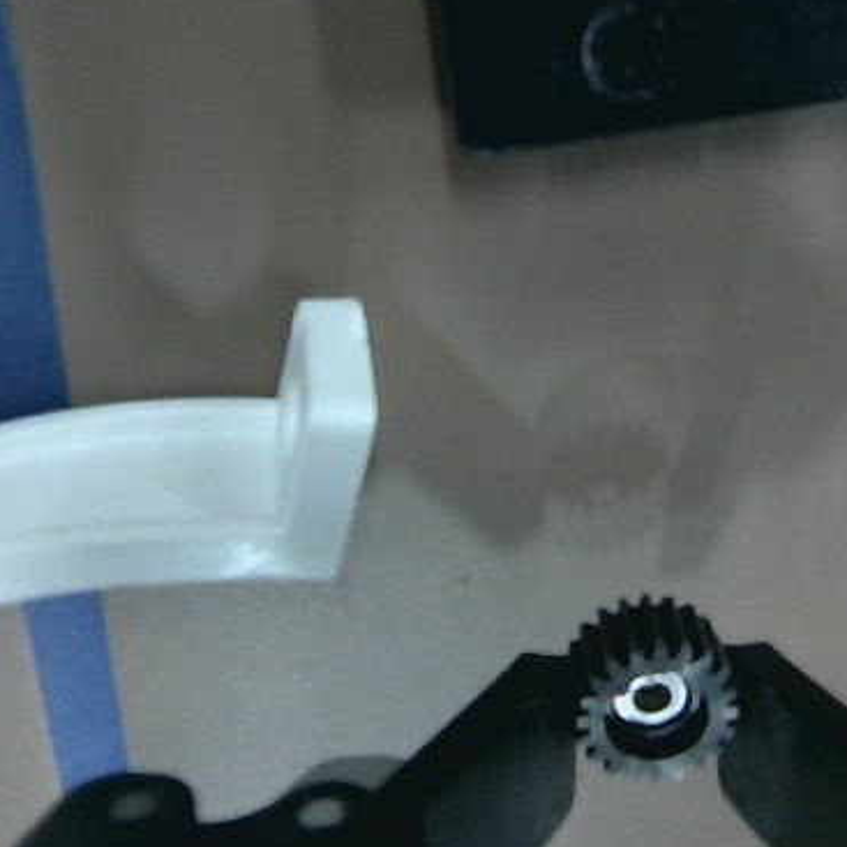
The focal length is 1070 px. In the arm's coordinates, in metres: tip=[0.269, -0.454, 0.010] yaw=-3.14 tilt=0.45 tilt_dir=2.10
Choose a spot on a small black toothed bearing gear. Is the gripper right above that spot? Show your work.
Small black toothed bearing gear: at (656, 709)
Where the gripper would land: (609, 610)
Offset right in the image ≈ -0.003 m
Offset up in the image ≈ 0.011 m, ignoring height (the point only appears below the landing spot because of the viewpoint)
Image right, in the arm's axes = (cos(yaw), sin(yaw)) = (cos(-3.14), sin(-3.14)) = (-1.000, -0.002)
Image up, in the arm's axes = (-sin(yaw), cos(yaw)) = (0.002, -1.000)
Move = offset right × image right + offset up × image up = -0.003 × (-1.000, -0.002) + 0.011 × (0.002, -1.000) = (0.003, -0.011) m
Goal = tip + move = (0.269, -0.454) + (0.003, -0.011) = (0.272, -0.465) m
Length of the move = √(0.003² + (-0.011)²) = 0.011 m
Lined up (within 0.02 m)? 0.011 < 0.02, so yes
